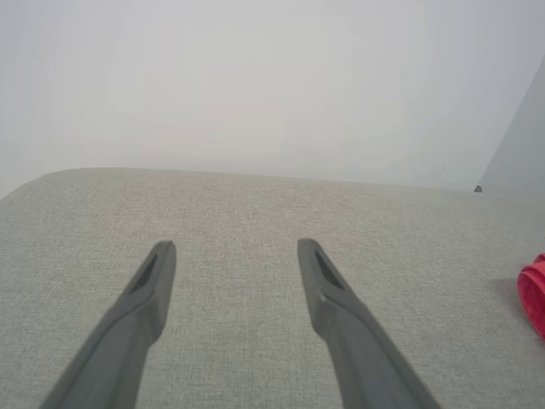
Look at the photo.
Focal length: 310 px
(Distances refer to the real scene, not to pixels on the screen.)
The vector from pixel (x=370, y=150) to pixel (x=318, y=359) has a length of 57 cm.
Measured from the camera, the farther of pixel (x=83, y=73) and pixel (x=355, y=194) is pixel (x=83, y=73).
Relative to the camera, pixel (x=476, y=55) sits at a depth of 61 cm.
The camera is separated from pixel (x=318, y=359) by 21 cm.
Going straight from pixel (x=355, y=194) to pixel (x=476, y=55) covers 43 cm.
In this image, the depth of pixel (x=345, y=111) is roughly 65 cm.
Pixel (x=289, y=226) has a depth from the camera of 34 cm.
Pixel (x=370, y=150) has a depth from the camera of 70 cm.
